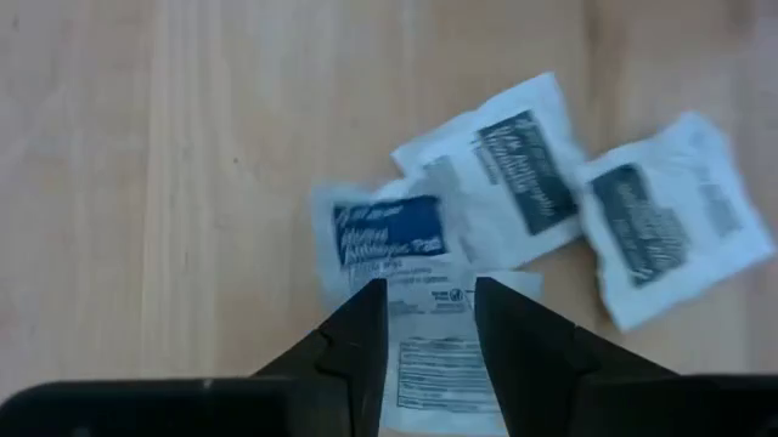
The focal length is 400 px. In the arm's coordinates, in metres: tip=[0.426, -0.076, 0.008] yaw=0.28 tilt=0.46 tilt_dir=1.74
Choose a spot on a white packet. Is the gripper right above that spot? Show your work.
White packet: at (676, 232)
Spot straight below the gripper: (425, 289)
Error right in the picture ~ 0.078 m
Error up in the picture ~ 0.017 m
Picture right, in the arm's axes = (cos(yaw), sin(yaw)) = (cos(0.28), sin(0.28)) = (0.961, 0.276)
Picture up, in the arm's axes = (-sin(yaw), cos(yaw)) = (-0.276, 0.961)
Move = error right * picture right + error up * picture up = 0.078 * (0.961, 0.276) + 0.017 * (-0.276, 0.961) = (0.070, 0.038) m
Target = tip + move = (0.426, -0.076) + (0.070, 0.038) = (0.496, -0.038) m
Distance to move = sqrt(0.070**2 + 0.038**2) = 0.080 m
Lined up (within 0.02 m)? 0.080 >= 0.02, so no
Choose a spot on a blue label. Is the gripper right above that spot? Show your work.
Blue label: at (384, 230)
Spot straight below the gripper: (425, 289)
Error right in the picture ~ -0.012 m
Error up in the picture ~ 0.018 m
Picture right, in the arm's axes = (cos(yaw), sin(yaw)) = (cos(0.28), sin(0.28)) = (0.961, 0.276)
Picture up, in the arm's axes = (-sin(yaw), cos(yaw)) = (-0.276, 0.961)
Move = error right * picture right + error up * picture up = -0.012 * (0.961, 0.276) + 0.018 * (-0.276, 0.961) = (-0.017, 0.014) m
Target = tip + move = (0.426, -0.076) + (-0.017, 0.014) = (0.409, -0.062) m
Distance to move = sqrt((-0.017)**2 + 0.014**2) = 0.022 m
Lined up (within 0.02 m)? 0.022 >= 0.02, so no
